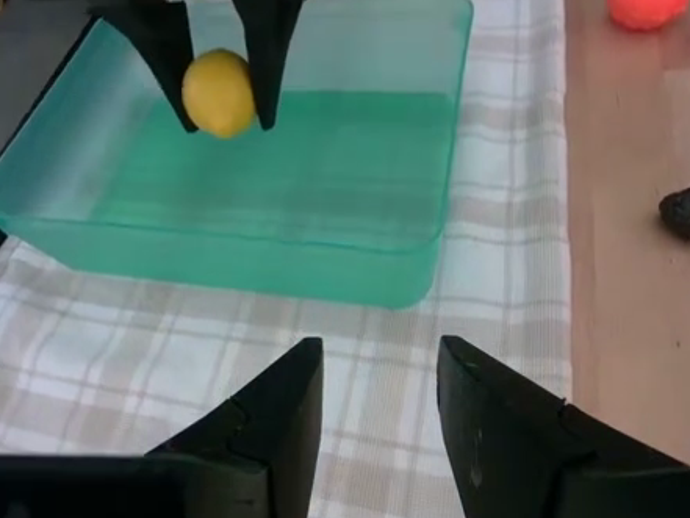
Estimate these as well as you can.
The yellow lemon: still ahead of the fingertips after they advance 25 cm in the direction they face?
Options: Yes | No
No
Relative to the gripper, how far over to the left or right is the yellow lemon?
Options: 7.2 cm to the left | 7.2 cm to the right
7.2 cm to the left
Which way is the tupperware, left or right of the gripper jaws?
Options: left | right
left
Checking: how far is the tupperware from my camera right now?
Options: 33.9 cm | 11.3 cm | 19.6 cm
33.9 cm
